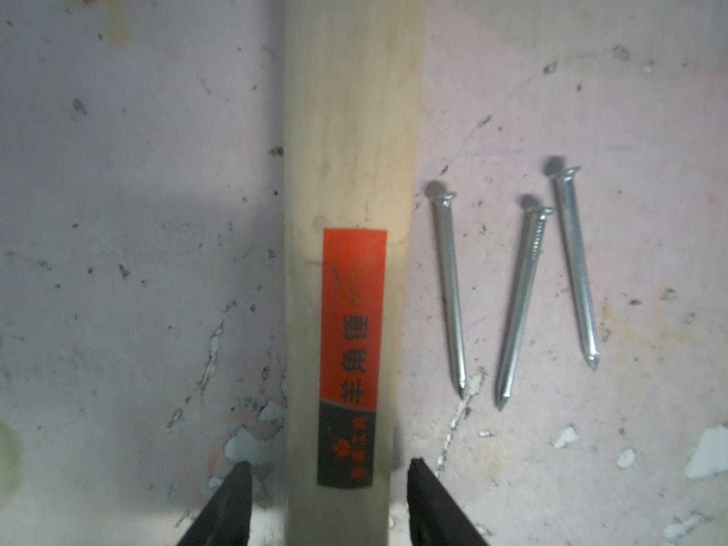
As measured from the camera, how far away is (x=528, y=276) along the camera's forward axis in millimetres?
101

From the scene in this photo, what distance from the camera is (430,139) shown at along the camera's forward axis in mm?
93

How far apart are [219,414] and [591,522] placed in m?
0.131

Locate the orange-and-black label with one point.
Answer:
(351,331)

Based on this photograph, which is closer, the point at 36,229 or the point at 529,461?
the point at 36,229

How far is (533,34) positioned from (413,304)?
3.07 inches

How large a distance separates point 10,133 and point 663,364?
20.7cm

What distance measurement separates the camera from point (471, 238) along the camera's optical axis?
97 millimetres

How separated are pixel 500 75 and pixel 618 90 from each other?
35 millimetres

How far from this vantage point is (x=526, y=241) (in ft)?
0.329

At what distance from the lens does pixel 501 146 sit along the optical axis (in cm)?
9.7

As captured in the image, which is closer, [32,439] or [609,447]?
[32,439]

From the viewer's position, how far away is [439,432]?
100 mm

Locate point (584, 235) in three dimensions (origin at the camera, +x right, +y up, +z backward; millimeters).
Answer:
(66, 10, -103)

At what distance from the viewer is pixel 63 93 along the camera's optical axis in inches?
3.04

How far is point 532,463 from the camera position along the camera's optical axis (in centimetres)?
10.6

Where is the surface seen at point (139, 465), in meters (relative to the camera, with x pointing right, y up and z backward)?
(-0.071, -0.057, -0.086)
